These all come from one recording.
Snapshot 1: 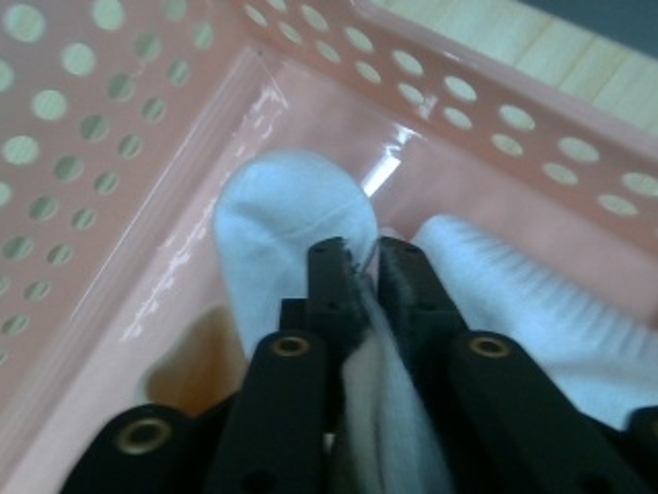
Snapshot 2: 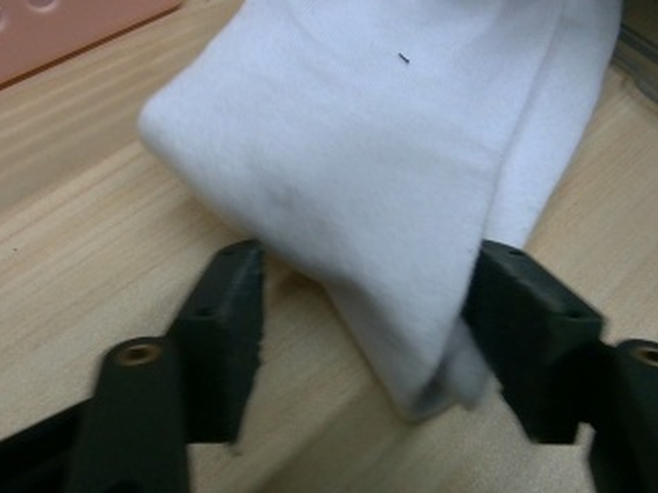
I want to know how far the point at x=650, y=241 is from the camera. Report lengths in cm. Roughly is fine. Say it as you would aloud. thirteen centimetres
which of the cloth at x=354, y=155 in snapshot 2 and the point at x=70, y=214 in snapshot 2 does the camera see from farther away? the point at x=70, y=214 in snapshot 2
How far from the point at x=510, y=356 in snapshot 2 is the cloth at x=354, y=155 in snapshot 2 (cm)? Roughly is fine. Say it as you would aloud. five centimetres
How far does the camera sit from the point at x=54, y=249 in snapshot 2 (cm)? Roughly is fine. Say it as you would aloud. twelve centimetres
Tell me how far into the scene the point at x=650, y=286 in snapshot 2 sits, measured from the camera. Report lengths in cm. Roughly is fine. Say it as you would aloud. twelve centimetres
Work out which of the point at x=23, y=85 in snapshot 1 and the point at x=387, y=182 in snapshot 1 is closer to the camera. the point at x=23, y=85 in snapshot 1
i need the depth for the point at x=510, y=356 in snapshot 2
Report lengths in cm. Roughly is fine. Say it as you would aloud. eight centimetres
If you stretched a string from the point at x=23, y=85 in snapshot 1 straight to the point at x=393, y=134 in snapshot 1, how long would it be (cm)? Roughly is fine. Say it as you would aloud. eleven centimetres
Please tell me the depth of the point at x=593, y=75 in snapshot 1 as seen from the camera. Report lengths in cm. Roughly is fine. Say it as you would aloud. thirteen centimetres
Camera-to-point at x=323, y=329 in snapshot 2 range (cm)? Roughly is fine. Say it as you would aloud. eleven centimetres
